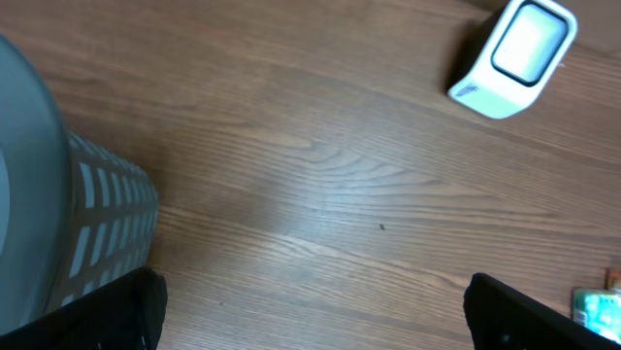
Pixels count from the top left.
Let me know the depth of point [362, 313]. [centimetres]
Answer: 40
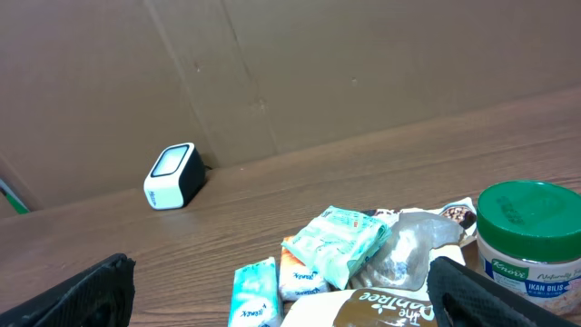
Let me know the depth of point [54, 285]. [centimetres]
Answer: 47
